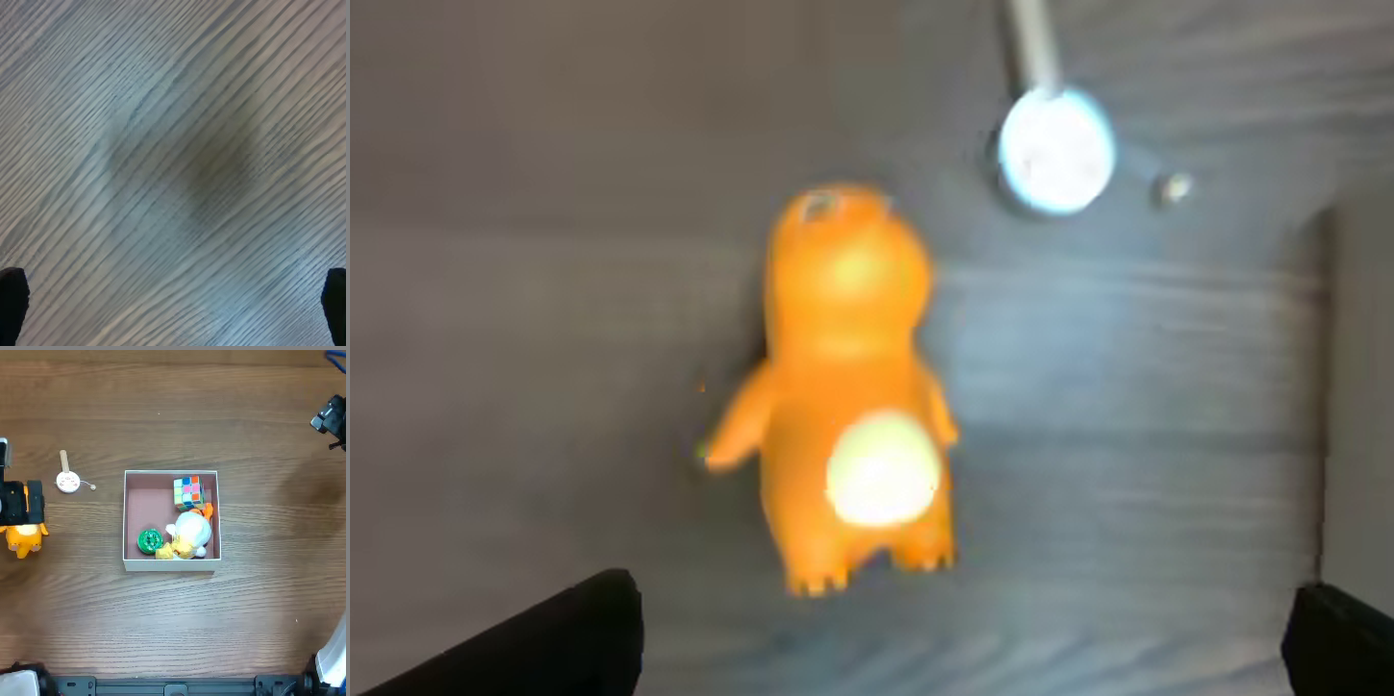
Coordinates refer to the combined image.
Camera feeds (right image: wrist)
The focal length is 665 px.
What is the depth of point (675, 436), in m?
0.273
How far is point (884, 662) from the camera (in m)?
0.283
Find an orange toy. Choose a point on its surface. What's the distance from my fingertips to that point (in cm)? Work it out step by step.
Where the fingertips would meet: at (963, 604), depth ≈ 9.5 cm
Orange toy: at (848, 388), depth ≈ 21.6 cm
Forward = object depth − fingertip depth = 21.6 − 9.5 = 12.1 cm
Right of the fingertips ≈ -3.9 cm
Down from the fingertips ≈ -2.7 cm
Straight-line distance = √(forward² + right² + down²) = √(12.1² + (-3.9)² + (-2.7)²) = 13.0 cm
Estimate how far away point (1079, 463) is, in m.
0.288
